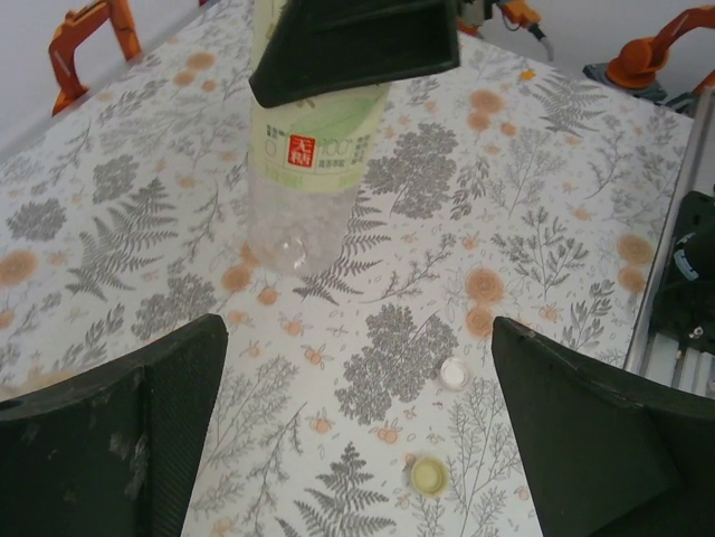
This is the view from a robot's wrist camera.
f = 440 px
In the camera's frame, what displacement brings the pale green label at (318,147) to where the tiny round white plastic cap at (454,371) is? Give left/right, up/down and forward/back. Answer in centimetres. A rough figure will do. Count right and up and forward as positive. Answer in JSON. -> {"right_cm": 11, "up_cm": -15, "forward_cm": 20}
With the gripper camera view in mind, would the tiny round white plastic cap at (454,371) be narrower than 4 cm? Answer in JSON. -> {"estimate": true}
